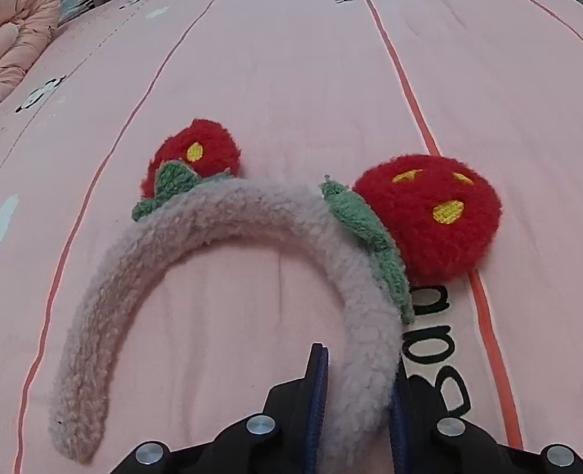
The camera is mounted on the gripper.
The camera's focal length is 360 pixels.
front-most of pixel (492, 310), pixel (83, 197) = Pixel (492, 310)
farther item, pixel (539, 27) vs pixel (172, 354) = Pixel (539, 27)
pixel (278, 418) camera range = 3.3 in
pixel (542, 118) vs pixel (101, 337) nearer = Pixel (101, 337)
pixel (542, 118) ↔ pixel (492, 310) distance = 6.3 in
